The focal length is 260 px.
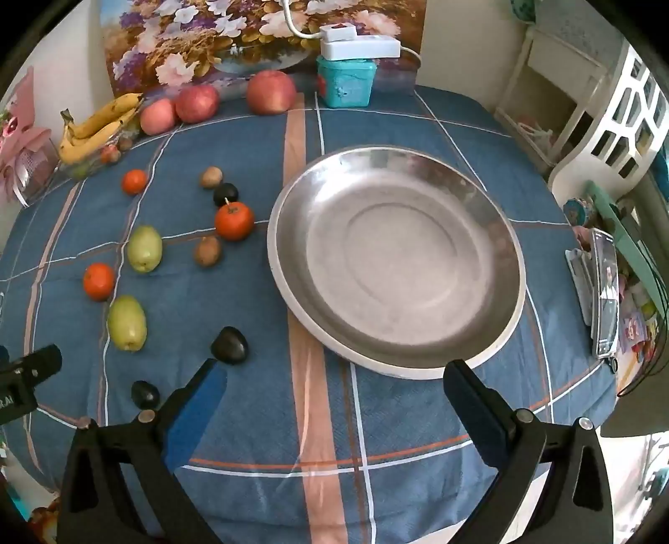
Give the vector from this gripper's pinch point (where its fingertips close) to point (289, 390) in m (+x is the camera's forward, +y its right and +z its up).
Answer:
(0.043, -0.033, -0.038)

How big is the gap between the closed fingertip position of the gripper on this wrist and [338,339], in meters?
0.033

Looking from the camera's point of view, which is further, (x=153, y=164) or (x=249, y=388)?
(x=153, y=164)

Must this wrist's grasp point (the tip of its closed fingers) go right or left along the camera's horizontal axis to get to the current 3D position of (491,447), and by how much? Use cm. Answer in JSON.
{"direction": "right", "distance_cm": 4.9}

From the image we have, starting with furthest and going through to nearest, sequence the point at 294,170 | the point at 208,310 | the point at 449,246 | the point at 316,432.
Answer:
the point at 294,170, the point at 449,246, the point at 208,310, the point at 316,432

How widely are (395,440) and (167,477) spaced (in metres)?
0.161

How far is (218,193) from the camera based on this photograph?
227 mm

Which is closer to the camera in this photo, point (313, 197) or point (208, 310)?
point (208, 310)

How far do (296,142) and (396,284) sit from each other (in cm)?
20.8

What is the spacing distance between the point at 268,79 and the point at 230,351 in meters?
0.351

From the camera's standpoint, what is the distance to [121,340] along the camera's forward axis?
0.497 feet

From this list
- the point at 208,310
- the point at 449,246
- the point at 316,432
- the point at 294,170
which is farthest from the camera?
the point at 294,170

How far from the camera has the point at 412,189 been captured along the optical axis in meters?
0.255

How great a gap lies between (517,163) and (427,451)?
0.439 m

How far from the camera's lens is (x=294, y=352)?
18.4 centimetres

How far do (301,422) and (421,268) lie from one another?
0.527 ft

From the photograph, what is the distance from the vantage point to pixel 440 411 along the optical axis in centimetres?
16.8

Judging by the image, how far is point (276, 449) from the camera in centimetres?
15.3

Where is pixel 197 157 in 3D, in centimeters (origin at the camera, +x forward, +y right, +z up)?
(26.8, -17.7, 16.9)

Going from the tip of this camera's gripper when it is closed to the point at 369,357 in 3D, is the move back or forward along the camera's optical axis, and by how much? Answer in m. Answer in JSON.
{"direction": "forward", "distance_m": 0.027}

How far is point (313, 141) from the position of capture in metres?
0.274

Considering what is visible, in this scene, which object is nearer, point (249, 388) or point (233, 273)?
point (249, 388)

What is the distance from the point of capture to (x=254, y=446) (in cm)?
15.3

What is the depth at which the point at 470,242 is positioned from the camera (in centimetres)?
23.2

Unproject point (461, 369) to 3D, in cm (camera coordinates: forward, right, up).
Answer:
(8.7, 4.9, -3.2)

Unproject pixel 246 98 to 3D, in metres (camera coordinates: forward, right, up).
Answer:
(0.287, -0.128, 0.278)

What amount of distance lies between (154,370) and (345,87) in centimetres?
42.0
